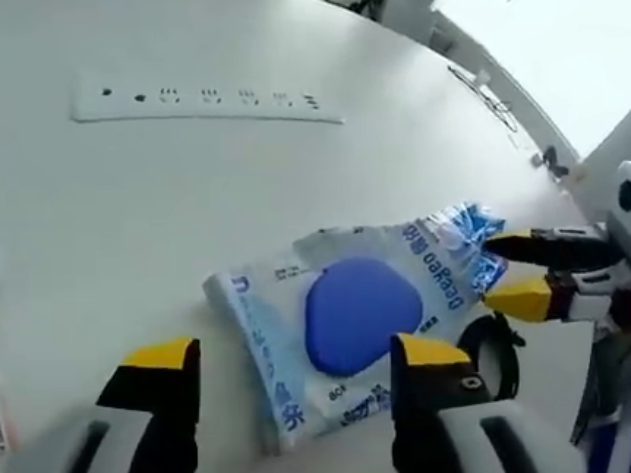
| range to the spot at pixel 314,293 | 7.8 inches |
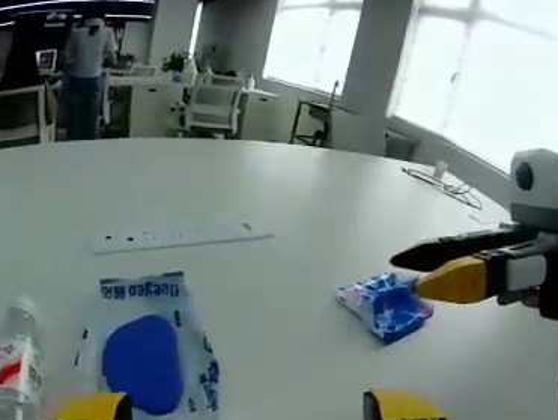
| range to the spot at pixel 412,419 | 3.1 inches |
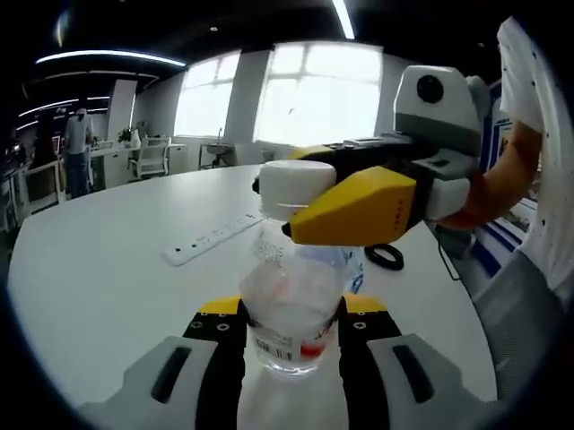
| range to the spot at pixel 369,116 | 81.8 inches |
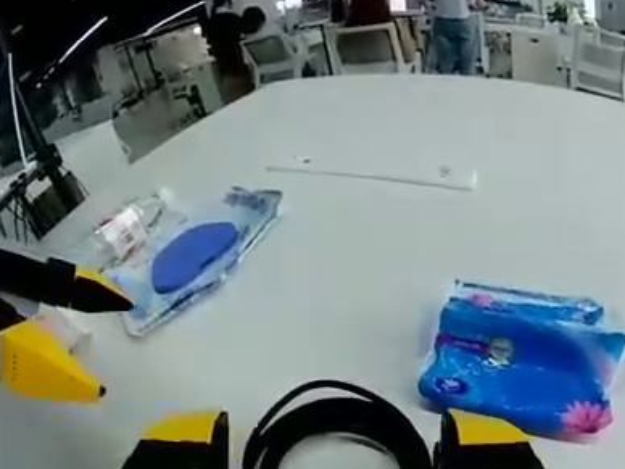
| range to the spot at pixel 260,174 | 19.4 inches |
